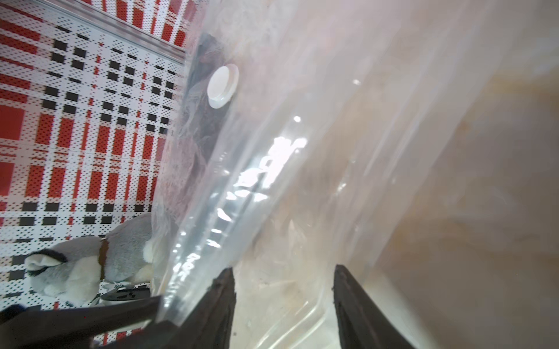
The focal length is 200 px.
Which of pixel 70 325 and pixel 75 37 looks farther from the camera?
pixel 75 37

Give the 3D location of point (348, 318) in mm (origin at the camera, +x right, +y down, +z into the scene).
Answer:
(22, 43, 62)

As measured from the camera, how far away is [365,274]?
0.370 ft

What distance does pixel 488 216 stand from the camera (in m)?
0.078

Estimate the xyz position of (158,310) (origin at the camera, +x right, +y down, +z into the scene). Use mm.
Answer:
(-74, 78, 118)

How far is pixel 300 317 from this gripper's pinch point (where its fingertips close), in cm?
7.0

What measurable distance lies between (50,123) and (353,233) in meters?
0.707

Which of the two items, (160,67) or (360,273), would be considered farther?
(160,67)

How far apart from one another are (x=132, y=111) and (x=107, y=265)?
39.4 cm

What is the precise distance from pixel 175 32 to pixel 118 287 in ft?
2.062

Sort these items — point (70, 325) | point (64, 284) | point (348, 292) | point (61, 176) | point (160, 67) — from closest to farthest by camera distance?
point (348, 292)
point (70, 325)
point (64, 284)
point (61, 176)
point (160, 67)

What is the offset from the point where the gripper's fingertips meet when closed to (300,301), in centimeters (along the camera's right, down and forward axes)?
(1.4, 4.0, 5.1)

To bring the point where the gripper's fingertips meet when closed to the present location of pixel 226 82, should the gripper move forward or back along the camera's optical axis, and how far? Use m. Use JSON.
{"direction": "forward", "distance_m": 0.116}

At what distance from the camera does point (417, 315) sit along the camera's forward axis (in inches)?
3.62

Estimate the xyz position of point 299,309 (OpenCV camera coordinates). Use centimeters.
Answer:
(1.4, 9.6, 14.6)

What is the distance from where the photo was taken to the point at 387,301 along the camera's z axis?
10.3 centimetres

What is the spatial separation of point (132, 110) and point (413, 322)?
73.1 cm

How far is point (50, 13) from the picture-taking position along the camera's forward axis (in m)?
0.468

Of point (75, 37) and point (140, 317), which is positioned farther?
point (75, 37)

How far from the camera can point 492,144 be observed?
80mm

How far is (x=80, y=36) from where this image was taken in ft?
1.644

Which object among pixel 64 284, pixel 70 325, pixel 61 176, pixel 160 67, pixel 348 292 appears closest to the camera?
pixel 348 292

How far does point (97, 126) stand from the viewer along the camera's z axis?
52.4 cm

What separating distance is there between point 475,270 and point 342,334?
0.059 m

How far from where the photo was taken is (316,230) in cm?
14.4

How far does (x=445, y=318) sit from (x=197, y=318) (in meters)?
0.102

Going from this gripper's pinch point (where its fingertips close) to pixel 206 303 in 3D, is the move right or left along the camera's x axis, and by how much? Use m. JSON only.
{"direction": "left", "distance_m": 0.028}
